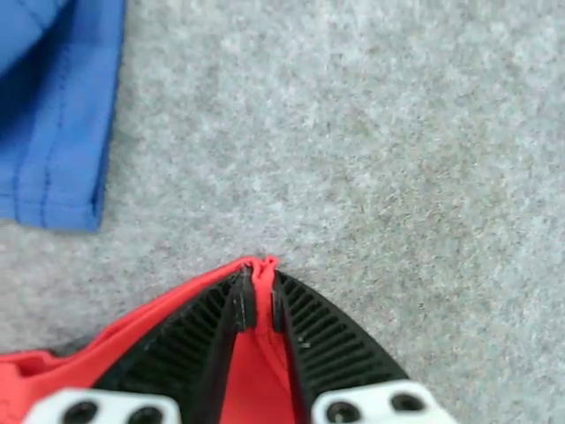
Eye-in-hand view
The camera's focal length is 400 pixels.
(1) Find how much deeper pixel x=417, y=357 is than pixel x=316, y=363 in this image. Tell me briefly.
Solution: About 61 mm.
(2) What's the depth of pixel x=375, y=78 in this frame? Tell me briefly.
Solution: Maybe 121 mm.
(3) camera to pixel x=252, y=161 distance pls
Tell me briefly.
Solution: Roughly 118 mm.
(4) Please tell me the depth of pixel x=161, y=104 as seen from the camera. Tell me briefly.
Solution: 109 mm or so.
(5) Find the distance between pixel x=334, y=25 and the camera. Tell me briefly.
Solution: 115 mm.
